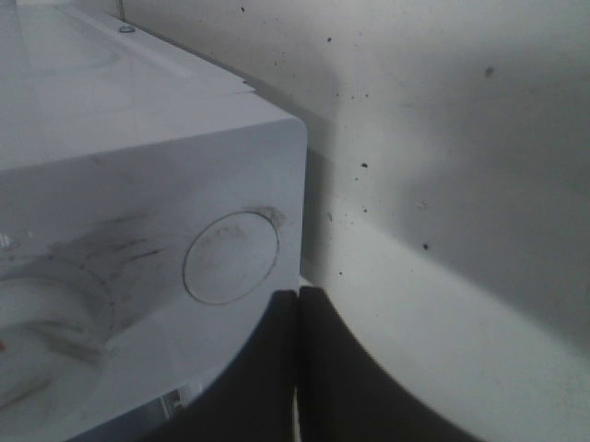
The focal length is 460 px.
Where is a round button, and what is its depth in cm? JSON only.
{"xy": [232, 255], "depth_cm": 15.1}
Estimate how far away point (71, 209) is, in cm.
11.5
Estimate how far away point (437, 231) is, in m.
0.134
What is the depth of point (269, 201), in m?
0.150
